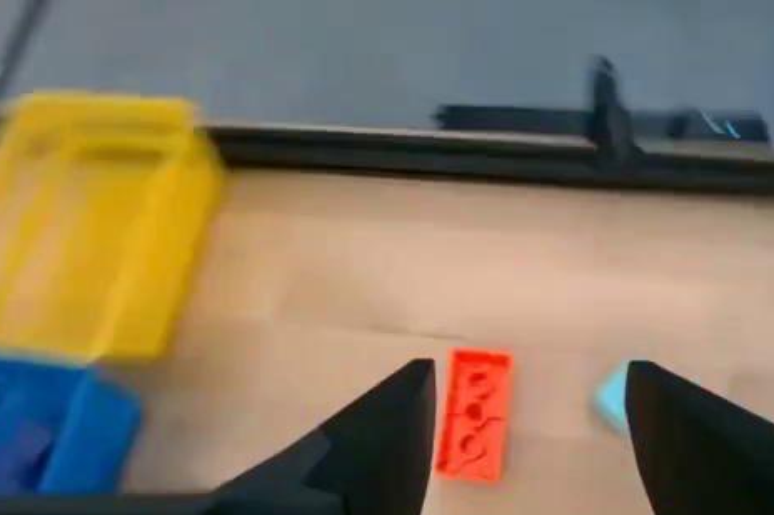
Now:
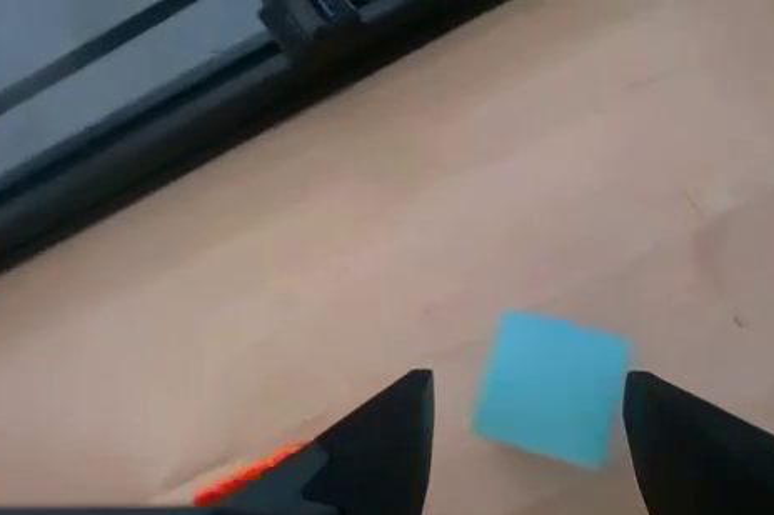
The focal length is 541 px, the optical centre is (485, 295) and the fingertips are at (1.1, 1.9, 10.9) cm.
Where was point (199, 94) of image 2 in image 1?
[541, 157]
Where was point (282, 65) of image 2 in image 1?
[591, 170]
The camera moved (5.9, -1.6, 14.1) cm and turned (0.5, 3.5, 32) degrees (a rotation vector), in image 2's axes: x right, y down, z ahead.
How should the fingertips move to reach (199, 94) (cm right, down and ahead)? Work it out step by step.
Match in image 1: (541, 157)
Lens distortion: small
Without the rotation = (541, 157) rotated by (-0.5, -3.5, -32) degrees = (429, 162)
Disparity in x = 429 − 199 = 230 px
Pixels from centre = 429 − 485 = -56 px
Depth = (focal length × move right − pixels from centre × move ahead) ÷ disparity = (541 × 5.9 − (-56) × 14.1) ÷ 230 = (3191.9 − (-789.6)) ÷ 230 = 3981.5 ÷ 230 = 17.3 cm
Right of the camera = (x − centre x) × depth ÷ focal length = (199 − 485) × 17.3 ÷ 541 = -9.1 cm
Down from the camera = (y − centre y) × depth ÷ focal length = (94 − 295) × 17.3 ÷ 541 = -6.4 cm
Offset = (right, down, depth) − fingertips = (-9.1, -6.4, 17.3) − (1.1, 1.9, 10.9) = (-10.2, -8.3, 6.4) cm
Between the fingers? no
